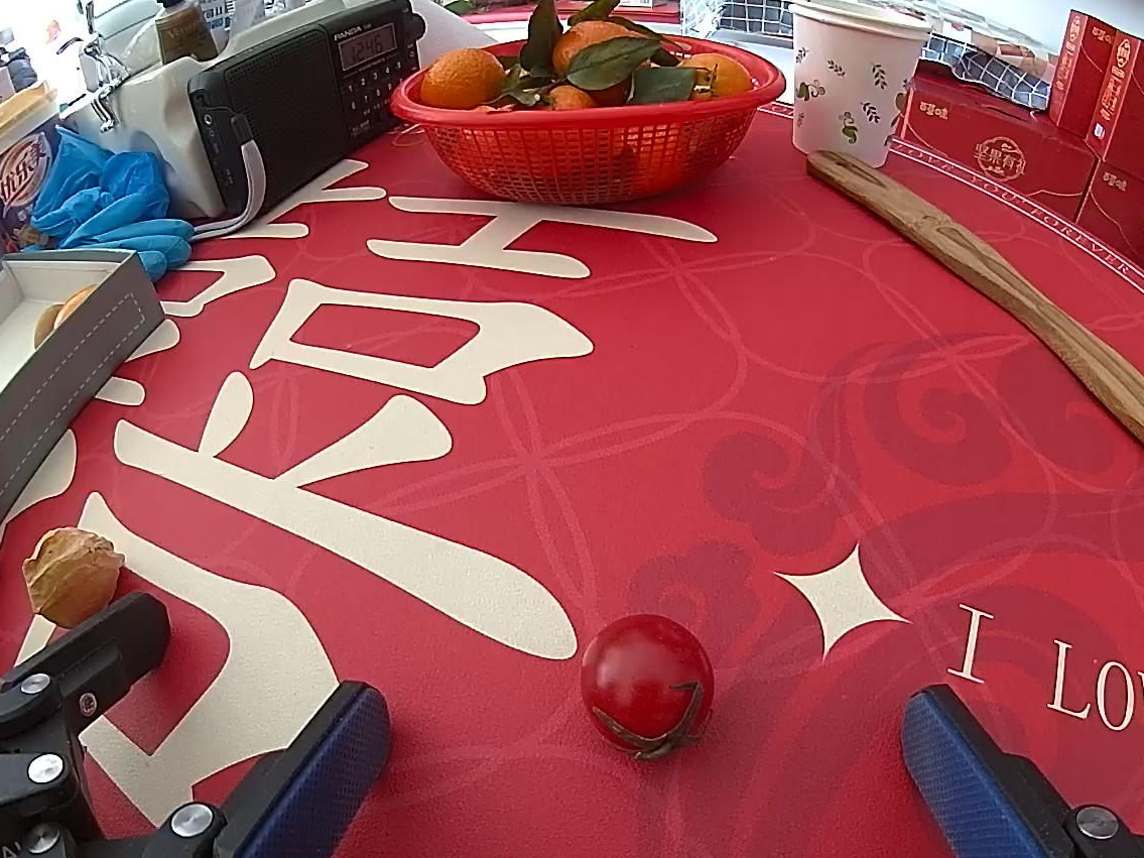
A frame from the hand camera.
Is the red cherry tomato located at x=647, y=675 small enough across to fit a 1cm opening? (Y/N)
N
How long would a straight line from the red cherry tomato located at x=647, y=675 to the long wooden stick located at x=955, y=247 be? [cm] Tell me briefly.
Around 21.3cm, point to point.
Pick the farther one: the long wooden stick located at x=955, y=247 or the red cherry tomato located at x=647, y=675. Tell me briefly.
The long wooden stick is farther.
